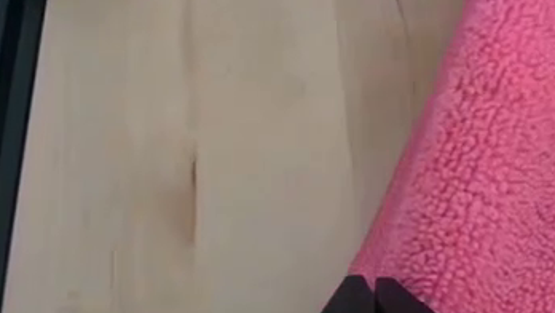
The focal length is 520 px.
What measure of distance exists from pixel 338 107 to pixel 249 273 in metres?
0.056

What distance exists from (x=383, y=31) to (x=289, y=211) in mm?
67

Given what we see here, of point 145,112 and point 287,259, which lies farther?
point 145,112

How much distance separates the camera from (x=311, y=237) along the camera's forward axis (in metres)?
0.141

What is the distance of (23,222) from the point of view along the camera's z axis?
16.2 centimetres

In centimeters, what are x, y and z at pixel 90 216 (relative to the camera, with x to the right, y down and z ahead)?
(-5.5, 1.8, 15.8)

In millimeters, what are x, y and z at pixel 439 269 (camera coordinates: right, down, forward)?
(40, 27, 121)

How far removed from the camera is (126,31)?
18.8cm

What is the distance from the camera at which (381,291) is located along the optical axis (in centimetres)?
9.4

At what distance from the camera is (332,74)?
16.4cm

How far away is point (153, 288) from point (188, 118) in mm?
53

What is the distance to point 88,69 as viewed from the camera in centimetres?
18.4

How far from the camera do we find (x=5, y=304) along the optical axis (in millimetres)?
151

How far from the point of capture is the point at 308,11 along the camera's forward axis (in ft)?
0.580

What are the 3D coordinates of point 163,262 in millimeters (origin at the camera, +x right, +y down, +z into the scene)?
(-31, 30, 146)

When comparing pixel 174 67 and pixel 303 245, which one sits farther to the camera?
pixel 174 67

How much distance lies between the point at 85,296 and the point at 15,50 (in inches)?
3.77

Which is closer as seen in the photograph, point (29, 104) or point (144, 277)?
point (144, 277)

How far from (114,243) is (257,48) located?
0.075 m

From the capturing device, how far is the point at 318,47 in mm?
169

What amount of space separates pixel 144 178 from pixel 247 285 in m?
0.047
